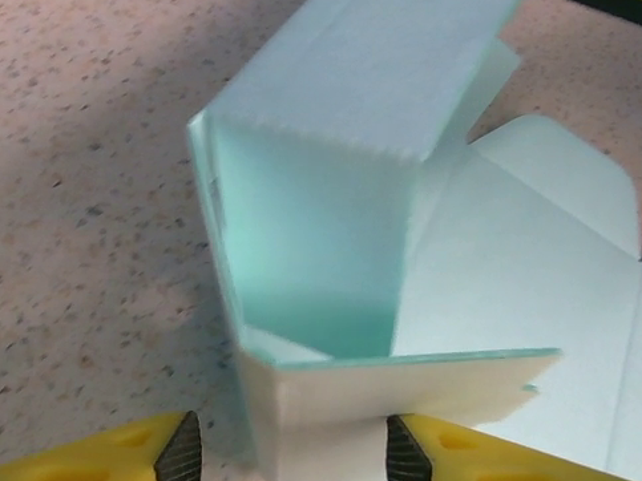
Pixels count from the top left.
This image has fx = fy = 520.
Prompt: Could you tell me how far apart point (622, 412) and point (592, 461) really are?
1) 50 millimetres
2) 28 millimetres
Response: 2

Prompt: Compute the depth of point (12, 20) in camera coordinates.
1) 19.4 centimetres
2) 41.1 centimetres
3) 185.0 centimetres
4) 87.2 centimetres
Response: 1

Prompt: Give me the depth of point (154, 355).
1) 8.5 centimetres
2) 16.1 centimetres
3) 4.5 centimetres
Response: 2

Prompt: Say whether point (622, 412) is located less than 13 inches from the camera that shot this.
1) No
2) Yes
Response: 2

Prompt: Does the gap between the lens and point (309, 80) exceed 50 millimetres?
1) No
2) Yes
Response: 2

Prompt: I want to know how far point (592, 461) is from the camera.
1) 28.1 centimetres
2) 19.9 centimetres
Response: 2

